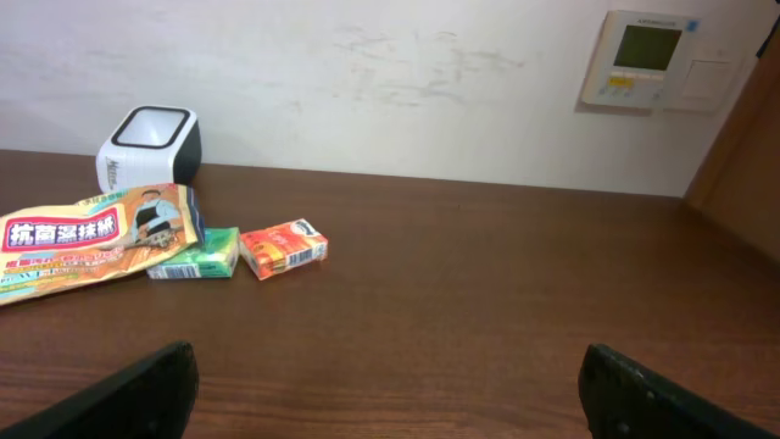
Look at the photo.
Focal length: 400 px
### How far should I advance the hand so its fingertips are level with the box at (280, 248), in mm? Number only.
267

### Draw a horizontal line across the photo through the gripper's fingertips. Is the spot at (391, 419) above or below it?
below

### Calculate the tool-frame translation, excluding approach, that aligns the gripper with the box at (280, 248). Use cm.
10.5 left, 11.6 down

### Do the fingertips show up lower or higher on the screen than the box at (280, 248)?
lower

